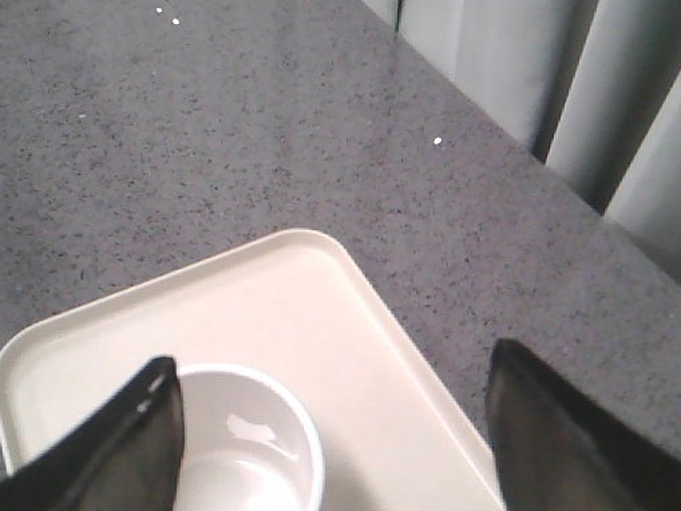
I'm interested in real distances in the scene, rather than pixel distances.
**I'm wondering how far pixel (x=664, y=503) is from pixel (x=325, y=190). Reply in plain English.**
Measured point to point, pixel (x=325, y=190) and pixel (x=664, y=503) are 42.9 cm apart.

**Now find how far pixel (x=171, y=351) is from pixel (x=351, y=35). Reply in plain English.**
Pixel (x=171, y=351) lies at a distance from pixel (x=351, y=35) of about 36.4 cm.

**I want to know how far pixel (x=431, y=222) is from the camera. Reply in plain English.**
Along the camera's viewing axis, pixel (x=431, y=222) is 47.4 cm out.

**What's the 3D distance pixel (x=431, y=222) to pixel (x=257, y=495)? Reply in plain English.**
The Euclidean distance from pixel (x=431, y=222) to pixel (x=257, y=495) measures 22.3 cm.

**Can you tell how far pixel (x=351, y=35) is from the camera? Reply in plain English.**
From the lens, pixel (x=351, y=35) is about 61.8 cm away.

